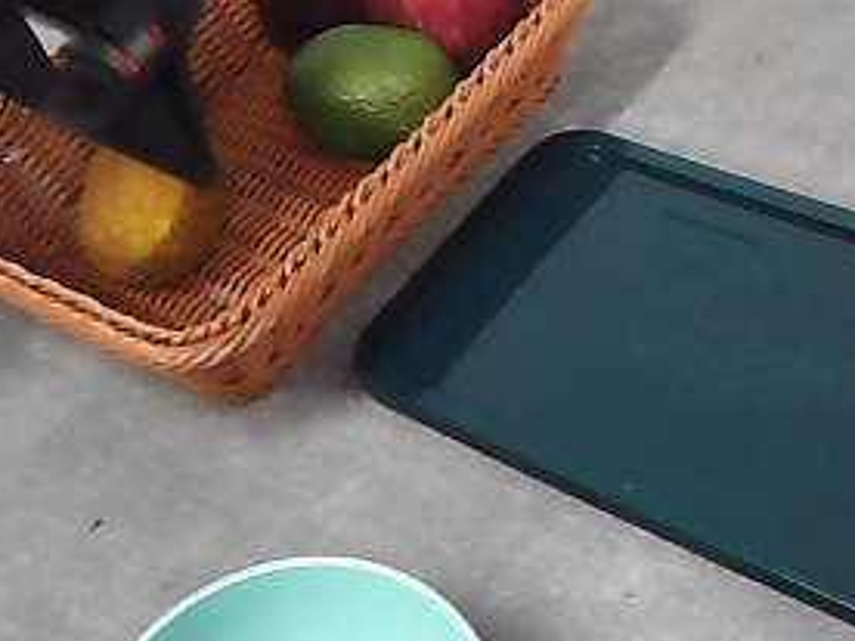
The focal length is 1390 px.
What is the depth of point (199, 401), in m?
0.55
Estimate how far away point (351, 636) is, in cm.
43.2
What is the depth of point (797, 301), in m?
0.52
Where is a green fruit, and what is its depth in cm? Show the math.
Pixel: (367, 85)
Edge pixels: (311, 134), (414, 31)
Span in the image = sqrt((414 - 311)^2 + (134 - 31)^2) = 146 px
Physical span: about 6.0 cm
Depth = focal length * physical span / span in the image = 1390 * 6.0 / 146 = 57.1 cm
